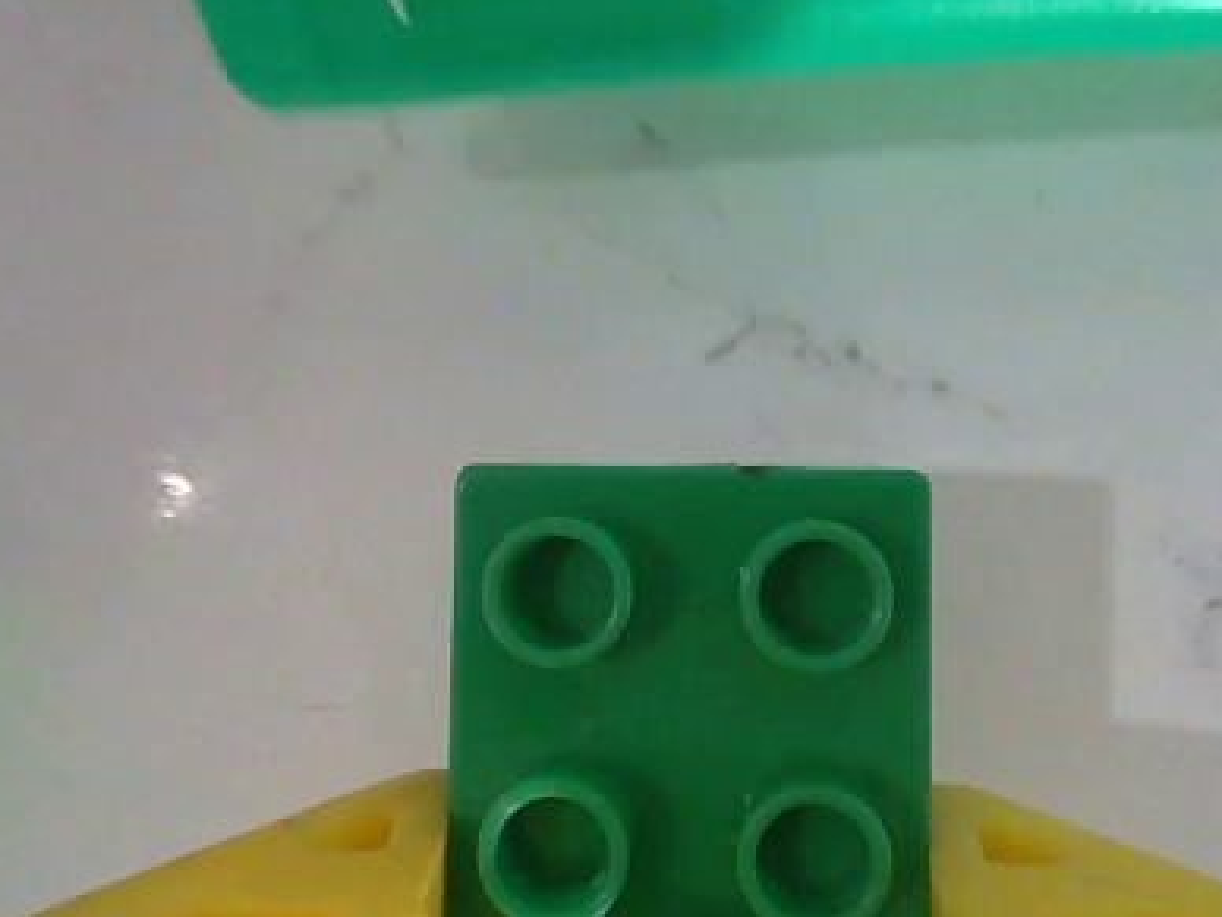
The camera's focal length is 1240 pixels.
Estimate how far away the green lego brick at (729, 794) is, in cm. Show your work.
Real size ≈ 3.1 cm
Edge pixels: (451, 794), (927, 794)
Apparent size = 927 - 451 = 476 px
Depth = focal length * real size / apparent size = 1240 * 3.1 / 476 = 8.1 cm
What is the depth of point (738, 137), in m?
0.126
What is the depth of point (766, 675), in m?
0.080
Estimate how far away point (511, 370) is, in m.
0.125
